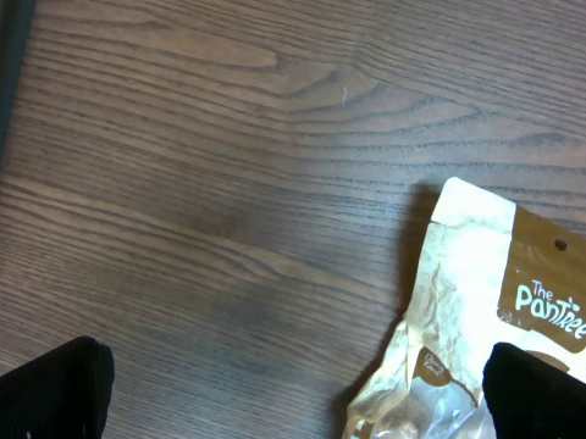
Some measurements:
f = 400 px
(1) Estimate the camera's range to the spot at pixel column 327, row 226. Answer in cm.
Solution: From the look of it, the spot at pixel column 327, row 226 is 25 centimeters from the camera.
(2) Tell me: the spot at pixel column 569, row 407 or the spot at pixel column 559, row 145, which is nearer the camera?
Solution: Checking the spot at pixel column 569, row 407 against the spot at pixel column 559, row 145, the one with less depth is the spot at pixel column 569, row 407.
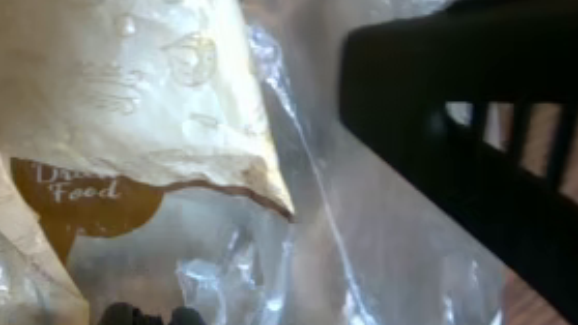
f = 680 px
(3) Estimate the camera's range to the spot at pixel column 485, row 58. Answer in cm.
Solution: From the look of it, the spot at pixel column 485, row 58 is 8 centimeters from the camera.
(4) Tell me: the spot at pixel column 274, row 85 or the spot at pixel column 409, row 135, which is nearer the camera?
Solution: Checking the spot at pixel column 274, row 85 against the spot at pixel column 409, row 135, the one with less depth is the spot at pixel column 409, row 135.
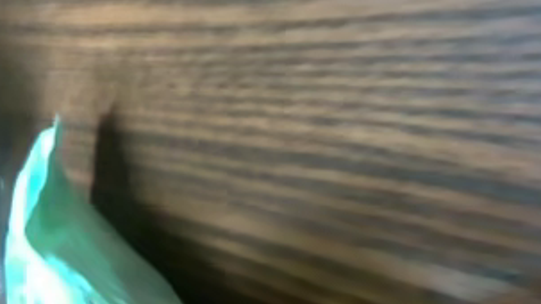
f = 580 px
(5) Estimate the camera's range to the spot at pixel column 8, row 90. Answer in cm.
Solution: From the look of it, the spot at pixel column 8, row 90 is 13 centimeters from the camera.
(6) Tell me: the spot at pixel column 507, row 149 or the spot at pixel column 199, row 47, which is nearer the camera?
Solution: Checking the spot at pixel column 507, row 149 against the spot at pixel column 199, row 47, the one with less depth is the spot at pixel column 507, row 149.
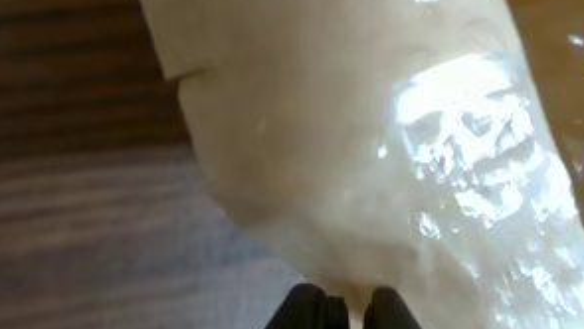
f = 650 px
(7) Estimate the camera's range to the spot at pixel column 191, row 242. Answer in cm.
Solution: From the look of it, the spot at pixel column 191, row 242 is 13 centimeters from the camera.
